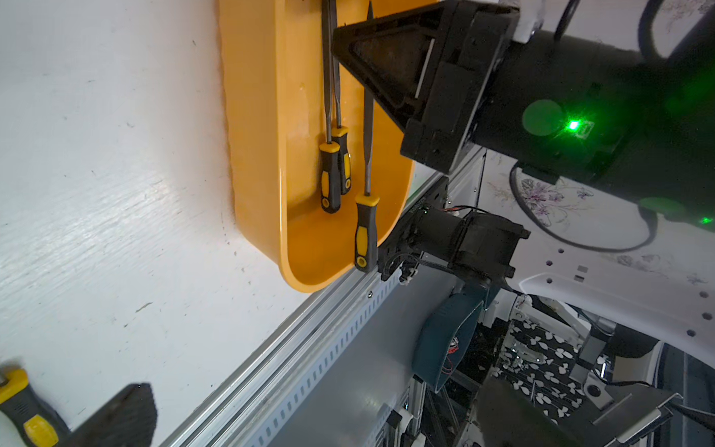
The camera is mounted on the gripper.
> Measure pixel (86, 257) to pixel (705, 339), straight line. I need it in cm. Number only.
50.5
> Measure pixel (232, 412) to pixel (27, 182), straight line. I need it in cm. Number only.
25.7
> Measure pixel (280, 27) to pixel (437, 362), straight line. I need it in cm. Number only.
71.2
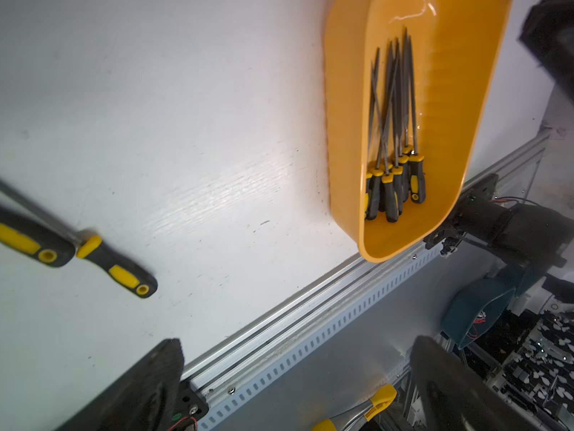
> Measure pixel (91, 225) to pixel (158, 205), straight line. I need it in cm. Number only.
4.4
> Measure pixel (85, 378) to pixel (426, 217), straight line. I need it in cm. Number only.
38.6
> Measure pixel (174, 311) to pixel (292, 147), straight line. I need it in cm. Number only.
18.7
